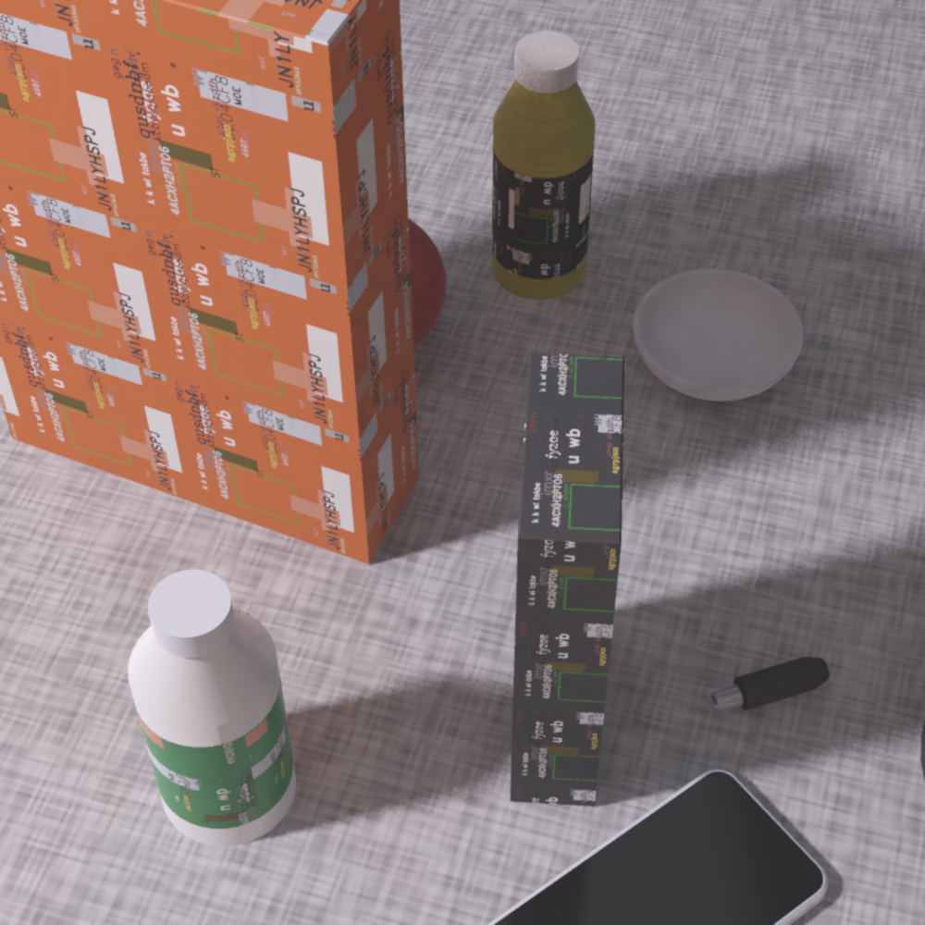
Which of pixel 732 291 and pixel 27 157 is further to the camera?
pixel 732 291

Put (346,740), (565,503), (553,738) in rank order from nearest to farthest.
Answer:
(565,503) → (553,738) → (346,740)

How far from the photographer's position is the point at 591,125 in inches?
33.90

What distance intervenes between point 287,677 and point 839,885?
24.9 cm

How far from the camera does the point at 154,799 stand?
742 millimetres

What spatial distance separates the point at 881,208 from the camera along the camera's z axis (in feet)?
3.182

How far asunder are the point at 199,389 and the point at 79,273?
72 millimetres

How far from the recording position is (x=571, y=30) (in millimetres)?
1072

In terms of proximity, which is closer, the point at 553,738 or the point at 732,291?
the point at 553,738

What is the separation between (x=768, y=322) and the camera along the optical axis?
89.9 centimetres

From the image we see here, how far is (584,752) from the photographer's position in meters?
0.705

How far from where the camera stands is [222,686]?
654 millimetres

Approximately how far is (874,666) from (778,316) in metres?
0.199

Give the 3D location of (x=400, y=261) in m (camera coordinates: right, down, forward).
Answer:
(-0.025, -0.082, 0.729)

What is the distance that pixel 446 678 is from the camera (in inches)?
30.68

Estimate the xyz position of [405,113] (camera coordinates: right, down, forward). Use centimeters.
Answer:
(-3.3, -20.1, 102.4)

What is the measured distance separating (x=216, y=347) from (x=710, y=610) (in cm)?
25.0
